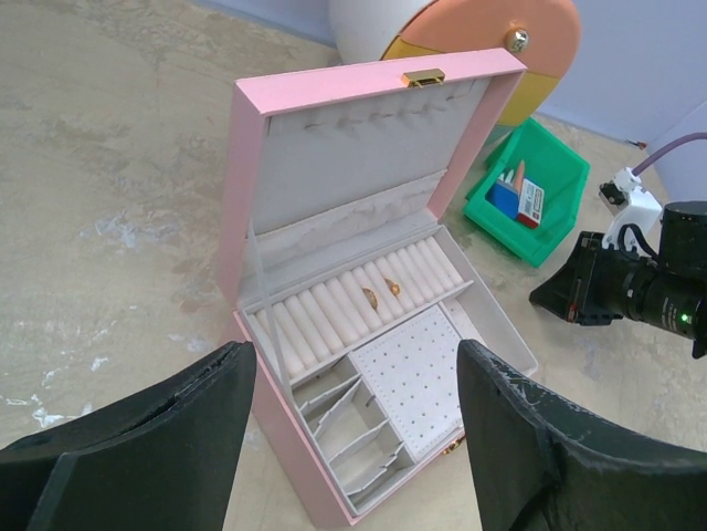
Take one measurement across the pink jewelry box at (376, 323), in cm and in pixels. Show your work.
True size ≈ 28.1 cm
Edge pixels: (366, 64), (384, 498)
Apparent size = √((384 − 366)² + (498 − 64)²) = 434 px
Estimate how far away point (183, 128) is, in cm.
49.4
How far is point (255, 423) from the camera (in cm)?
39.1
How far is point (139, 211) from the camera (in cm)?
43.3
